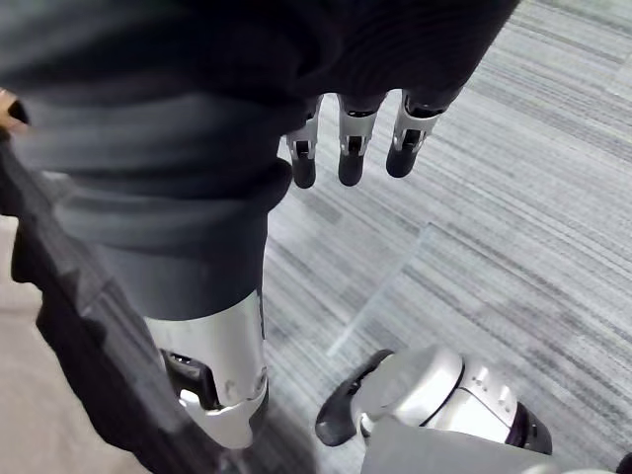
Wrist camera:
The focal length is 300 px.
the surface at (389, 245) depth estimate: 56.4 cm
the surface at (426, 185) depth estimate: 58.5 cm
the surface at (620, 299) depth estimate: 45.5 cm
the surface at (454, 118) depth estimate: 61.3 cm
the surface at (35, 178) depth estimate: 87.1 cm
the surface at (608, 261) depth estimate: 47.4 cm
